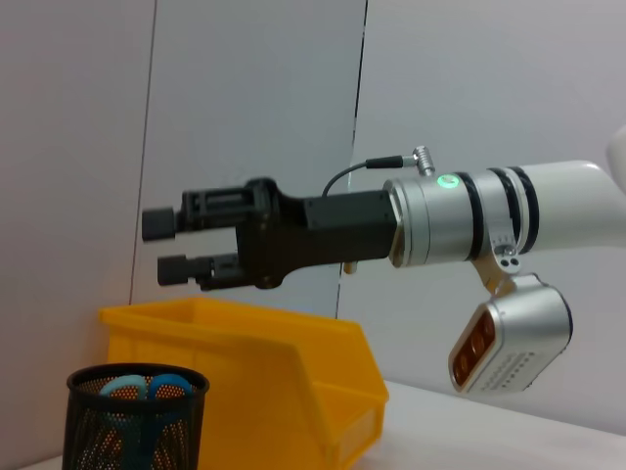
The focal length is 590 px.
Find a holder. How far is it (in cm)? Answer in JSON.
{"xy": [137, 422], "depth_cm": 32.5}
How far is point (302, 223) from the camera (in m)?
0.363
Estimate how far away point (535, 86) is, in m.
0.775
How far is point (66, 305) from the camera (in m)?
0.489
